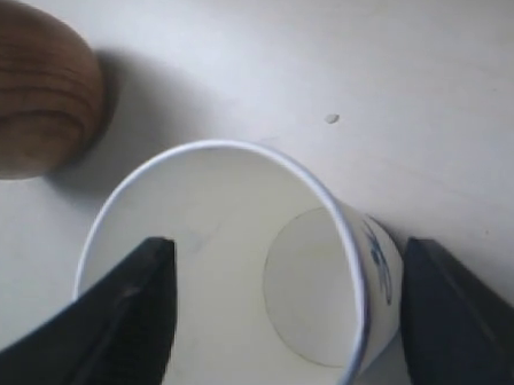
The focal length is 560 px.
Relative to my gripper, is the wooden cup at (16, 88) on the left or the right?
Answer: Left
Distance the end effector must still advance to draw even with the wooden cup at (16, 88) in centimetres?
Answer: Approx. 10.0 centimeters
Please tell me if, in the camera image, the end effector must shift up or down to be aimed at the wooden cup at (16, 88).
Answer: Up
